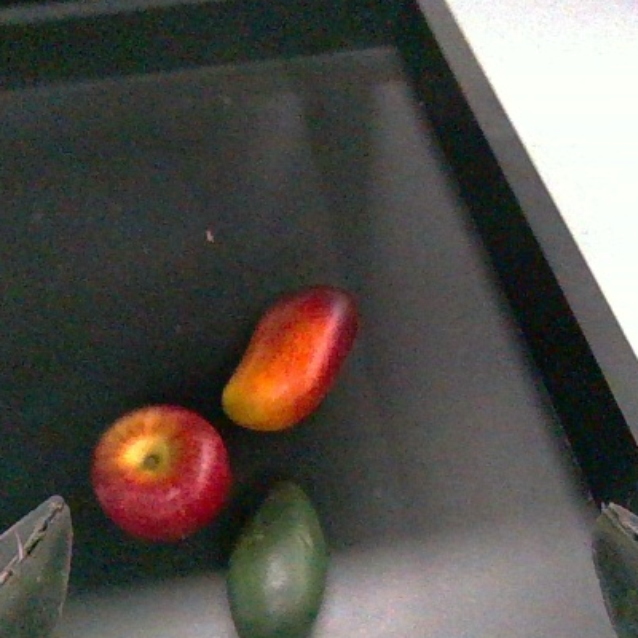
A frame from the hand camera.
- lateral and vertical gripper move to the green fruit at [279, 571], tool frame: 0.8 cm left and 19.0 cm down
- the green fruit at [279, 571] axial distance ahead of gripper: 17.0 cm
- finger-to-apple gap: 26.6 cm
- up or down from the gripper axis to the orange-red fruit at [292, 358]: down
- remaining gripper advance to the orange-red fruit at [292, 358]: 28.2 cm
